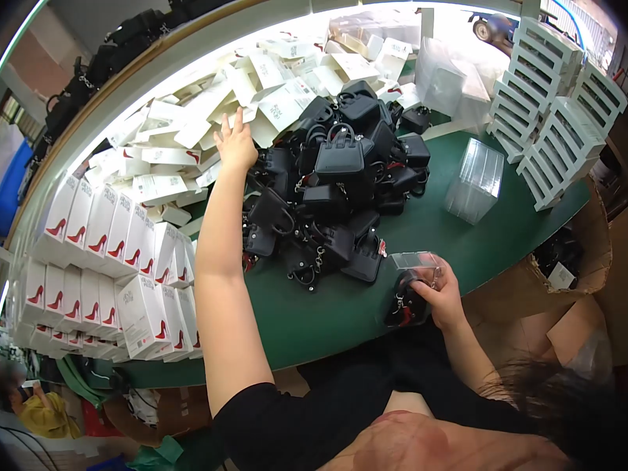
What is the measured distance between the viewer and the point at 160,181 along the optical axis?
1.737 feet

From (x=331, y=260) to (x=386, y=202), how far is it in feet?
0.572

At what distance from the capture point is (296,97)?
52.6 centimetres

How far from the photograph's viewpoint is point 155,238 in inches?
17.32

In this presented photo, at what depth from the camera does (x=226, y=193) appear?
1.209ft

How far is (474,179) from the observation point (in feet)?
1.254

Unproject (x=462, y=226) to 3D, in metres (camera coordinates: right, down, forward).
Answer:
(0.365, -0.023, 0.515)

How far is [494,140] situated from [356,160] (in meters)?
0.556

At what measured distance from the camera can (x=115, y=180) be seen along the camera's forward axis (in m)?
0.522

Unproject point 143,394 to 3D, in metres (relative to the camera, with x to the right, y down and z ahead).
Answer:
(-0.719, 0.673, 0.662)

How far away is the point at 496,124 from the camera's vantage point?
491 mm

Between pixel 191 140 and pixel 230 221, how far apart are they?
269 millimetres

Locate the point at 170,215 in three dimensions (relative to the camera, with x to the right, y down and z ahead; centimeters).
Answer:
(-39.3, -5.5, 57.9)

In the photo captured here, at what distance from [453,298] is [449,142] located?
46.8cm

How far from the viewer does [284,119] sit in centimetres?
53.6

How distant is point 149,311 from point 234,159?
0.310 metres

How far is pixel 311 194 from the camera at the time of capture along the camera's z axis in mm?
428
